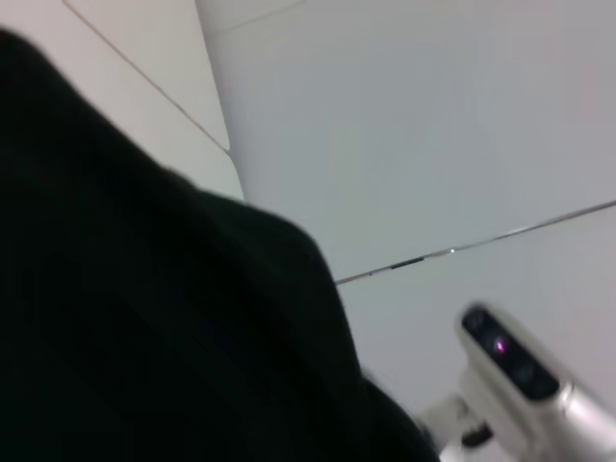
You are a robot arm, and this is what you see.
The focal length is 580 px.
What's the z-distance of the spot at pixel (x=425, y=124) from the camera?
A. 41.8 centimetres
B. 71.0 centimetres
Answer: B
What's the z-distance of the spot at pixel (x=406, y=393) from the camera?
A. 150.5 centimetres
B. 31.6 centimetres
C. 328.4 centimetres
D. 68.9 centimetres
Answer: D
What's the z-distance of the spot at pixel (x=570, y=19) from the camera?
A. 101.8 centimetres
B. 68.1 centimetres
Answer: B
What's the z-distance of the spot at pixel (x=301, y=182) from the camera?
A. 36.7 centimetres
B. 73.9 centimetres
C. 9.0 centimetres
D. 18.2 centimetres
Answer: B
What's the z-distance of the spot at pixel (x=557, y=64) from the camera?
A. 149.8 centimetres
B. 68.1 centimetres
Answer: B
